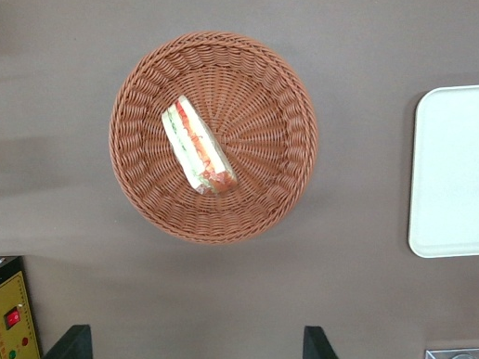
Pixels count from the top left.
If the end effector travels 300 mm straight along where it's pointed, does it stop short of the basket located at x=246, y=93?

Yes.

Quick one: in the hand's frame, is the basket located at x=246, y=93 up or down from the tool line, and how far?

Up 170 mm.

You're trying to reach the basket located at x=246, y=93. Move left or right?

Right.

